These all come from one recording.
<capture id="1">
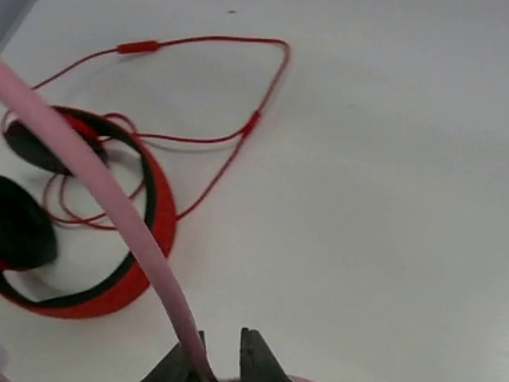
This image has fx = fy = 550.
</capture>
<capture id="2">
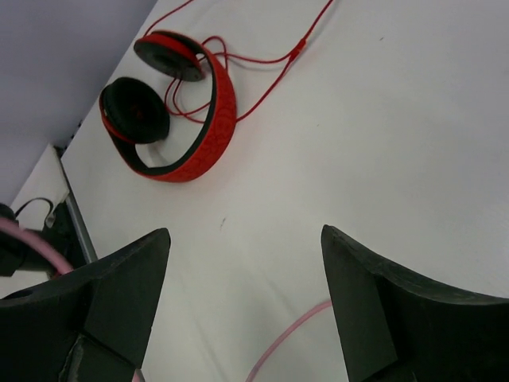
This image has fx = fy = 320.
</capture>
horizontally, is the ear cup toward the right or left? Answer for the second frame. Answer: left
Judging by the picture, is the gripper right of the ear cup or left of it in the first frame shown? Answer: right
